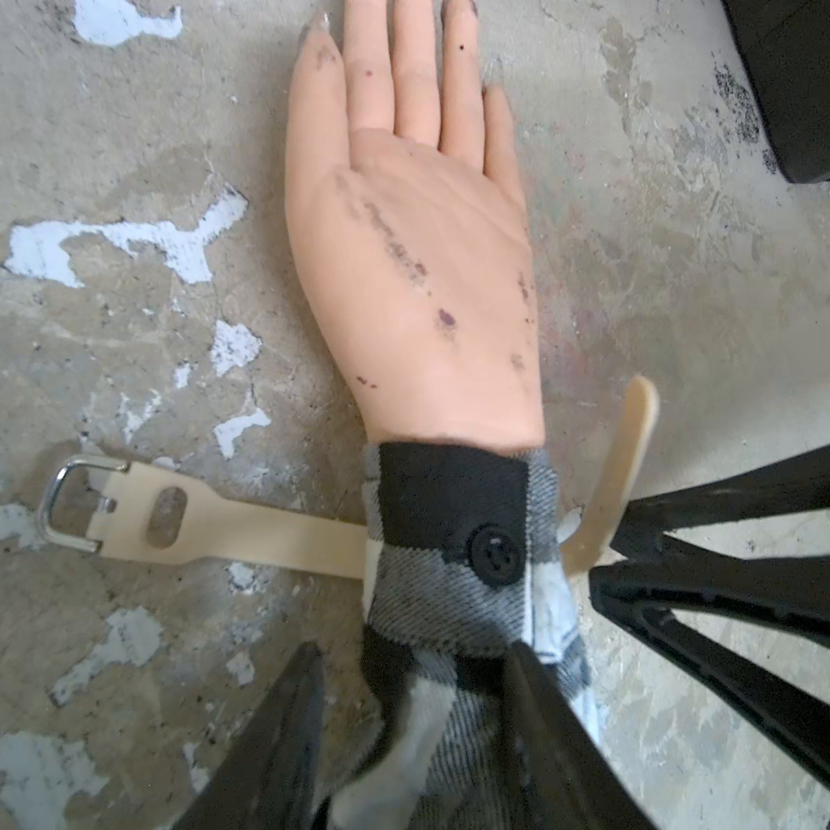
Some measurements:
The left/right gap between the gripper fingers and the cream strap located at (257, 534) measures 4.5 centimetres to the left.
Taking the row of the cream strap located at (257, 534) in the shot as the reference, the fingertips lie below it.
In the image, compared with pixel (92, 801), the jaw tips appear higher.
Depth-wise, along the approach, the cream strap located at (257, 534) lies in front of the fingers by 3.9 centimetres.
